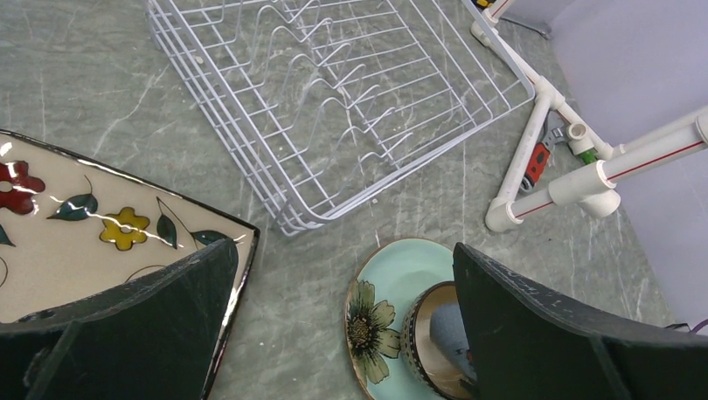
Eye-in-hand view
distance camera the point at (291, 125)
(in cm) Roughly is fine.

45 centimeters

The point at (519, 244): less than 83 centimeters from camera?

Yes

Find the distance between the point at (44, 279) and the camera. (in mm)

265 millimeters

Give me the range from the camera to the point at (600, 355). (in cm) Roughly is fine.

6 centimeters

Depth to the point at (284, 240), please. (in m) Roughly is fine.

0.39 meters

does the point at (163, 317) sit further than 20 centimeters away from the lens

No

